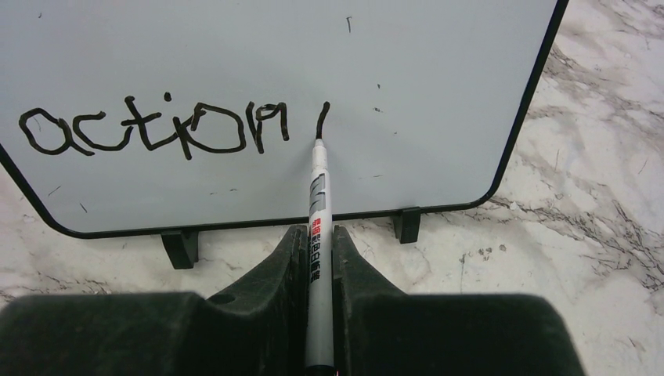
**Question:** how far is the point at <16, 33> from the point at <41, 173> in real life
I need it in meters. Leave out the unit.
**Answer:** 0.079

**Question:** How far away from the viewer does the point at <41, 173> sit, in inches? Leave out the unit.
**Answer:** 7.6

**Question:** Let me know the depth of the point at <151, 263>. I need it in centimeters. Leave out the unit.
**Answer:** 24.2

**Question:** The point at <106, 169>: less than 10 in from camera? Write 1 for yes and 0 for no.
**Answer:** 1

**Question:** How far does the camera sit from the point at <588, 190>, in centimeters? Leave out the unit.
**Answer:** 29.0

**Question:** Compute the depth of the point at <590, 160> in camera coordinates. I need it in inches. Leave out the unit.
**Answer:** 11.8

